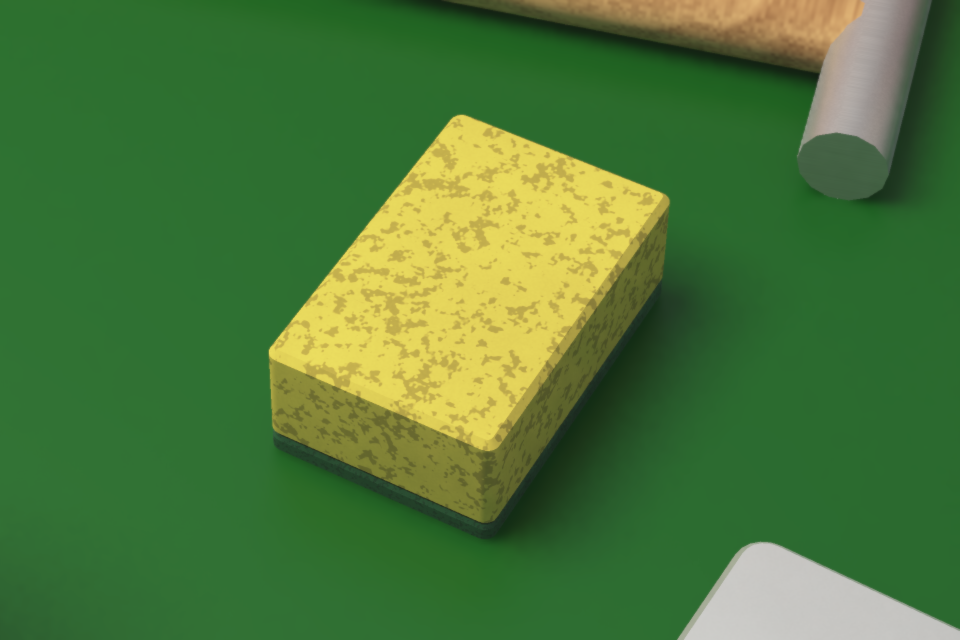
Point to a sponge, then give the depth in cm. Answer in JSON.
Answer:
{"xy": [468, 324], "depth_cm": 80.2}

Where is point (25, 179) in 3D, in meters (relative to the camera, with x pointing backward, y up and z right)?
(-0.890, 0.041, -0.133)

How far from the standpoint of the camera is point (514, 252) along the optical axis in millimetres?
819

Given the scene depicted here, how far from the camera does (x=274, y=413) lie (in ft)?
2.66

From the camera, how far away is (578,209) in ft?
2.73

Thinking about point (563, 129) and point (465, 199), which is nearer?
point (465, 199)

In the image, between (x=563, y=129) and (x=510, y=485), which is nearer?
(x=510, y=485)

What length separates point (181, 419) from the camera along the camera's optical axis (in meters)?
0.83

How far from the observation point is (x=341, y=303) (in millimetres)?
806

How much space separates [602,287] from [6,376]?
16.8 cm

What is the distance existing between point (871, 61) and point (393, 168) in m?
0.14

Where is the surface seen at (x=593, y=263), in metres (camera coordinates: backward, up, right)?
(-0.817, 0.015, 0.031)

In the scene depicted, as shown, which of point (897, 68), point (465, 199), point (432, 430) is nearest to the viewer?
point (432, 430)

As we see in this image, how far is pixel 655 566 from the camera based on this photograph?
80.0 centimetres

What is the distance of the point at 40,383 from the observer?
2.748 feet

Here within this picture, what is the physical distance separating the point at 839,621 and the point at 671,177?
0.570ft

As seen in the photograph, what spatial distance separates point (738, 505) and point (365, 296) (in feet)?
0.38

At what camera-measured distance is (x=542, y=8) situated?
925 millimetres
